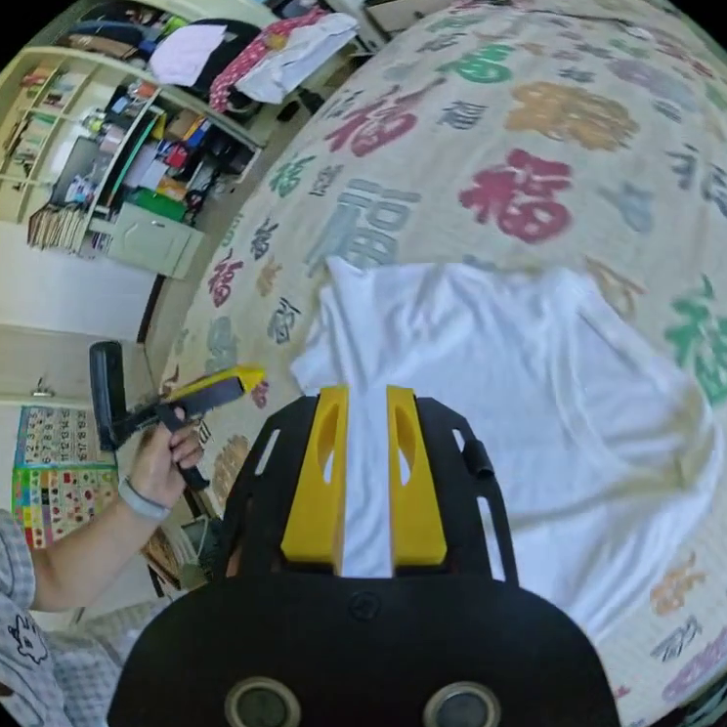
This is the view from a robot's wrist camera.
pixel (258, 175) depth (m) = 1.335
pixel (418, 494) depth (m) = 0.068
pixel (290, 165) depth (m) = 0.442
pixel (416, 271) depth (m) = 0.274
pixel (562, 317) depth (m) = 0.193
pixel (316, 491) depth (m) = 0.070
